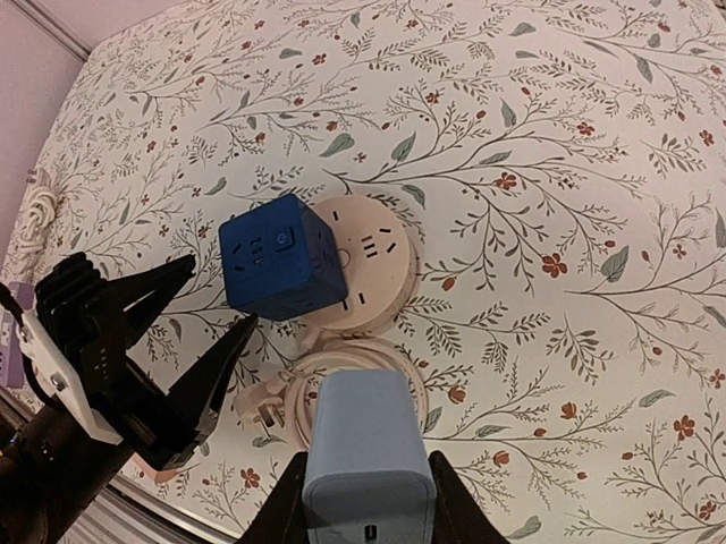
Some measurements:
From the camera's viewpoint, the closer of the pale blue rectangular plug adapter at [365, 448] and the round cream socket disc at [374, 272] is the pale blue rectangular plug adapter.
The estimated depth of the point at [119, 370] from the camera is 17 cm.
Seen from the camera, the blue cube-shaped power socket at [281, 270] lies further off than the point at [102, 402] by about 6 cm.
